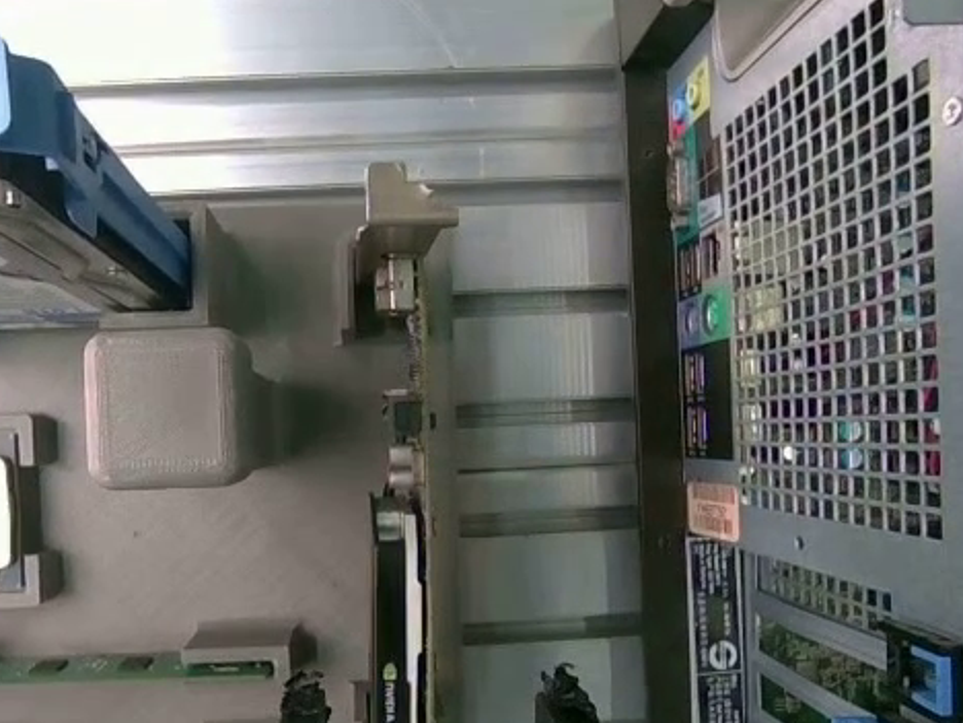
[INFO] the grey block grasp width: 0.028 m
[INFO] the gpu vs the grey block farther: The gpu
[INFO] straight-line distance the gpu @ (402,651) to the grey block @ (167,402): 0.101 m
